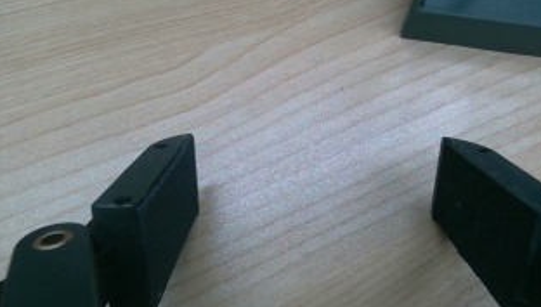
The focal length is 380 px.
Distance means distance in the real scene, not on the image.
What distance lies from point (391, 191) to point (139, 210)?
2.96 inches

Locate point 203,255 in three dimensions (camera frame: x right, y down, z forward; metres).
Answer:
(-0.018, 0.028, 0.105)

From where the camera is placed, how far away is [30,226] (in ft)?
0.356

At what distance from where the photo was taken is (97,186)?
0.114 metres

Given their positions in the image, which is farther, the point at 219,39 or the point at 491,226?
the point at 219,39

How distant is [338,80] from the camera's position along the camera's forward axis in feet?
0.427

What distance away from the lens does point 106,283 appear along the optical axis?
6.7 cm

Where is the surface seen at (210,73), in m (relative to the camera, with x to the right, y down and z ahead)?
(-0.021, -0.028, 0.132)

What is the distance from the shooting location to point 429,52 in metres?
0.135

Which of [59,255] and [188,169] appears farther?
[188,169]

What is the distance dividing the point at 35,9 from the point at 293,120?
112 millimetres

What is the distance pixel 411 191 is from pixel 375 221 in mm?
15

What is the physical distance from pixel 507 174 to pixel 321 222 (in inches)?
2.01

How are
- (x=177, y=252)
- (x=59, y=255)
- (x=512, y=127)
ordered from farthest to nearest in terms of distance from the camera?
(x=512, y=127) → (x=177, y=252) → (x=59, y=255)

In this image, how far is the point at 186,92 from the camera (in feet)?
0.422

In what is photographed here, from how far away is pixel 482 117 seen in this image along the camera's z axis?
12.3cm

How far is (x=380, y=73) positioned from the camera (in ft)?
0.431

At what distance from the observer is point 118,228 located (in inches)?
2.58

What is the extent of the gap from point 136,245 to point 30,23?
4.81 inches

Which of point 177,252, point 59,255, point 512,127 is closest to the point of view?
point 59,255

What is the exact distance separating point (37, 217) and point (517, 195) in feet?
0.391

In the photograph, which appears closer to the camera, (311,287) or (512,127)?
(311,287)

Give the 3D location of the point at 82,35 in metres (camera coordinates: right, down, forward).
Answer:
(-0.070, -0.044, 0.141)
